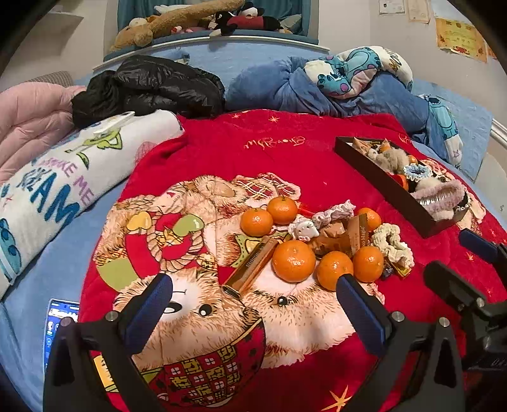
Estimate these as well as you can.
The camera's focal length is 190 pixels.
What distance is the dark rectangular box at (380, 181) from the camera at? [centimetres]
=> It's roughly 30.4 centimetres from the lens.
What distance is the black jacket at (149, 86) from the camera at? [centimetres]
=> It's roughly 49.2 centimetres from the lens.
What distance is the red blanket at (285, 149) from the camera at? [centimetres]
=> It's roughly 42.6 centimetres from the lens.
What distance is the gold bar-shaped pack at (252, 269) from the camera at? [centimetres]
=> It's roughly 18.4 centimetres from the lens.
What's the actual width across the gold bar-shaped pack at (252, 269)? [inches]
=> 0.8 inches or so.
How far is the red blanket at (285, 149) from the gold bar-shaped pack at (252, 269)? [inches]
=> The distance is about 12.9 inches.
